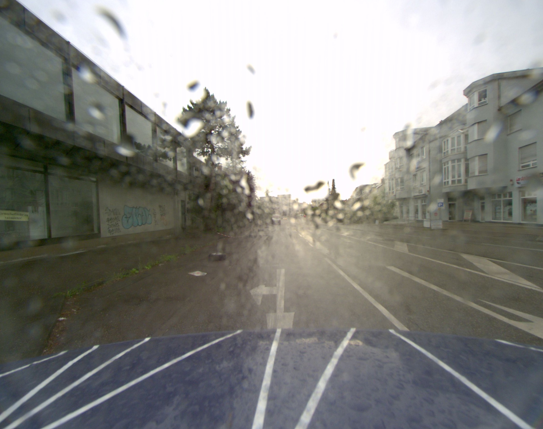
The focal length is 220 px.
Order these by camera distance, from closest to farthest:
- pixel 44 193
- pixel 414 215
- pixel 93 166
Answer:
pixel 44 193 → pixel 93 166 → pixel 414 215

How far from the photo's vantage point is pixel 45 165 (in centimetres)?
785

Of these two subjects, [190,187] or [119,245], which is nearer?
[119,245]

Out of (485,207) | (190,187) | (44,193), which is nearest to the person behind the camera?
(44,193)

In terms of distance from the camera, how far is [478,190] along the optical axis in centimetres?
1902

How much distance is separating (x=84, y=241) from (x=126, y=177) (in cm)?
335

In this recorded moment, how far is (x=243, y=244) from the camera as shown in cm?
1315

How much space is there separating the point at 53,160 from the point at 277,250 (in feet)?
29.1

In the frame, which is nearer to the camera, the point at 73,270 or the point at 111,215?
the point at 73,270

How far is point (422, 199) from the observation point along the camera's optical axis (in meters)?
25.4

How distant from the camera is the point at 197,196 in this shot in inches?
851

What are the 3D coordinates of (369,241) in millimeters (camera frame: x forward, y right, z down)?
(12588, 5786, 1596)

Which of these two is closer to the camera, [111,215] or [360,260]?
[360,260]

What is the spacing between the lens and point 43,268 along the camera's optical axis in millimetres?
6847

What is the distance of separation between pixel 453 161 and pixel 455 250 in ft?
55.0

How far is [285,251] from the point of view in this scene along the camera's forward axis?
34.6 feet

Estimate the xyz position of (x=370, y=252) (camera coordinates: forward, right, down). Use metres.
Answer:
(9.19, 4.29, 1.63)

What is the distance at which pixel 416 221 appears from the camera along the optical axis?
26.7 m

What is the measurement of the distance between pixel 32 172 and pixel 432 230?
2345 cm

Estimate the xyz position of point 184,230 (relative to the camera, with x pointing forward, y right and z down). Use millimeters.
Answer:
(18470, -7168, 1342)

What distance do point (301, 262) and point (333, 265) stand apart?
3.98 ft

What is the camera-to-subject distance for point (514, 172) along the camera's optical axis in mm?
16326

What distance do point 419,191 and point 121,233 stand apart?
96.0 ft
